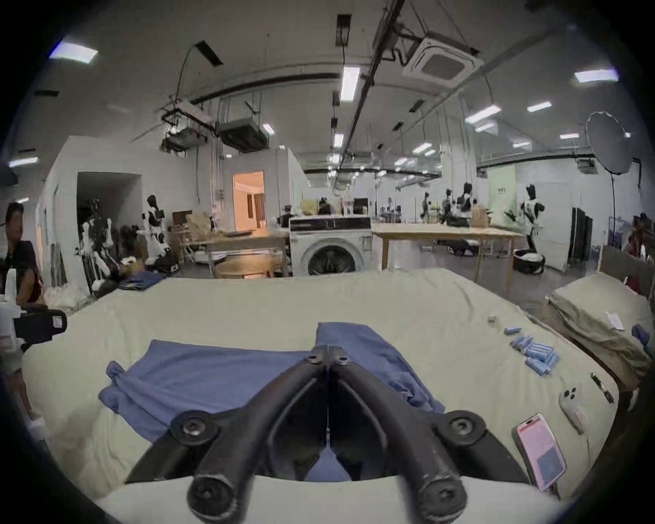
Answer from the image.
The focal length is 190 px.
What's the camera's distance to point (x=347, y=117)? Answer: 21.7 ft or so.
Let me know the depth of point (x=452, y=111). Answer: Close to 14.0 ft.
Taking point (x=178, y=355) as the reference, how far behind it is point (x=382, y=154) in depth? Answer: Approximately 24.1 ft.
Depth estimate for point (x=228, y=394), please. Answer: Estimated at 0.9 ft.
